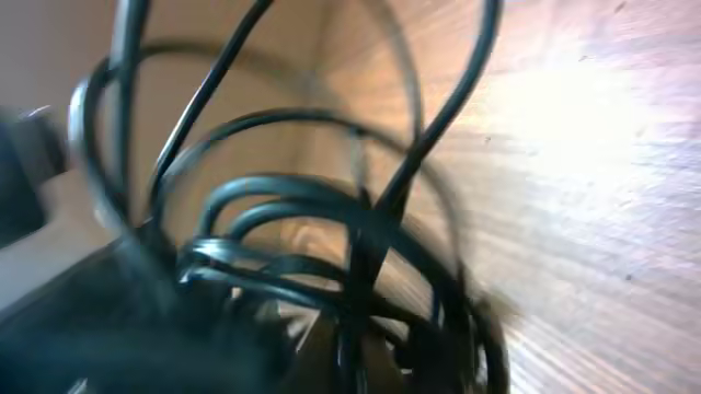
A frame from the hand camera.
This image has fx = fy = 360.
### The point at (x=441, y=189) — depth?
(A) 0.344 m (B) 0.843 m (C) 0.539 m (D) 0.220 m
A

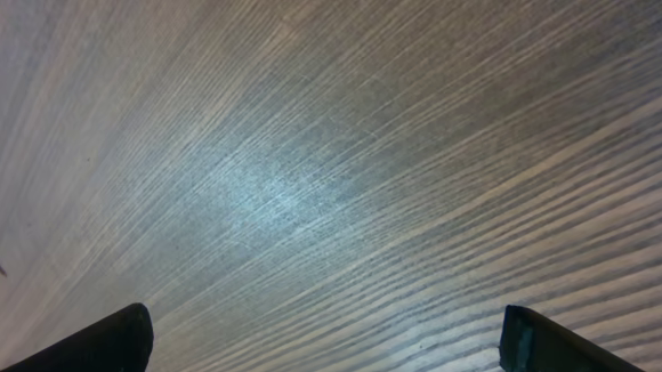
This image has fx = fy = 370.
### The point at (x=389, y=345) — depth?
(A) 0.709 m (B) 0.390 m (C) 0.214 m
C

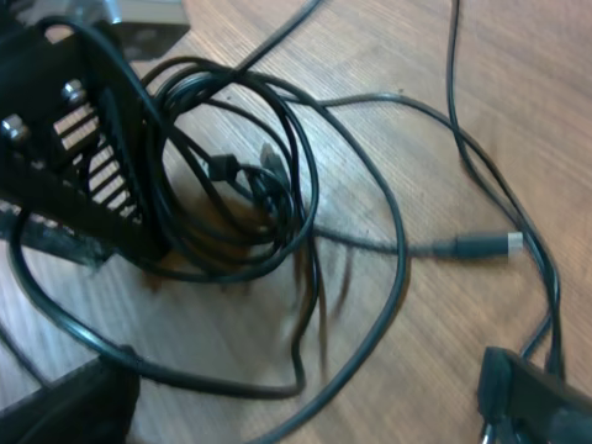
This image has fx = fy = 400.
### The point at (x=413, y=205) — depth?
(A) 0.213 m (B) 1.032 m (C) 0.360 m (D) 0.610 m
A

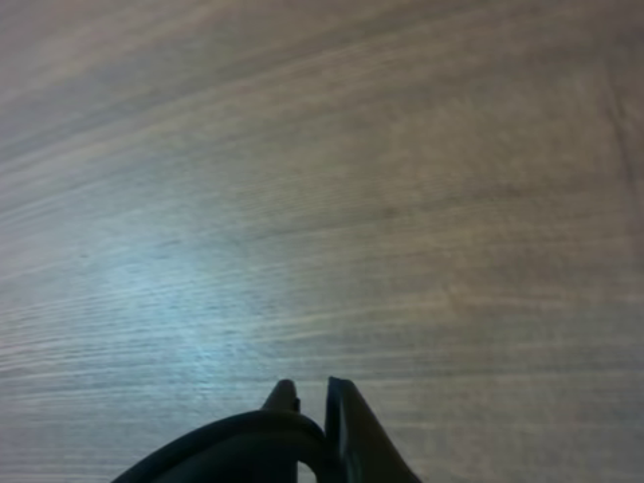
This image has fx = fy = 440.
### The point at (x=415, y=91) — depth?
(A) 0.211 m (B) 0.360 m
A

